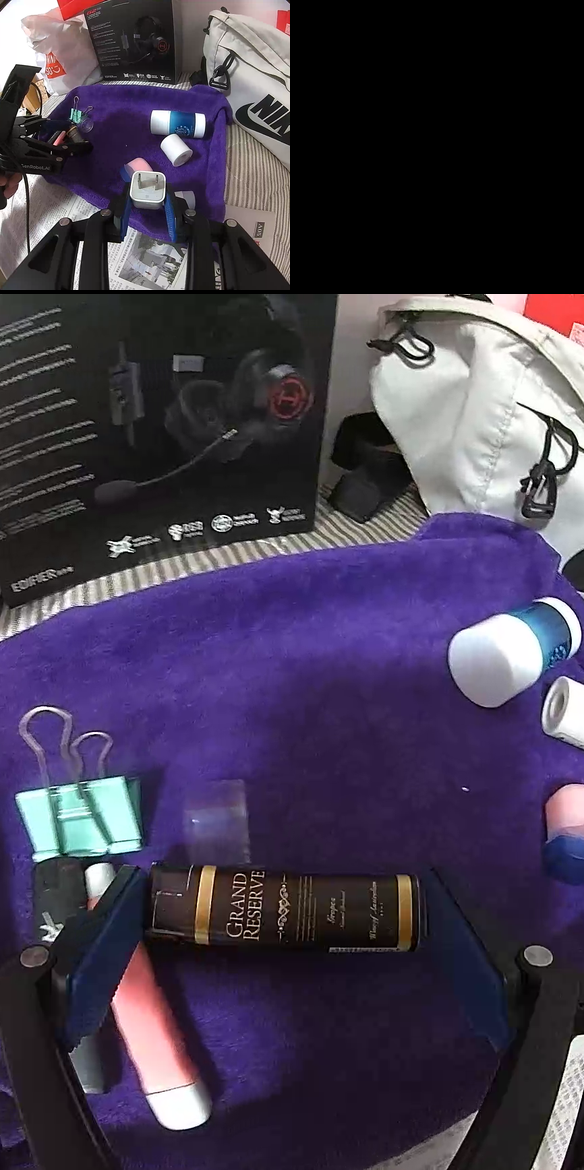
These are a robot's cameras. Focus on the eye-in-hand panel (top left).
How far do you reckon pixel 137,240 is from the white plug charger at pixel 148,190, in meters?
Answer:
0.078 meters
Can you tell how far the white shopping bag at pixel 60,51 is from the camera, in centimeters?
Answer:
22.6 centimeters
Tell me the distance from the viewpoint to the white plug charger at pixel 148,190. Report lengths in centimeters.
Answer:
10.3 centimeters
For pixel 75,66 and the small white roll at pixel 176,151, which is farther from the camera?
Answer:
pixel 75,66
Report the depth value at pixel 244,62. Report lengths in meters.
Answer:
0.130 meters
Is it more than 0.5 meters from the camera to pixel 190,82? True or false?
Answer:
false
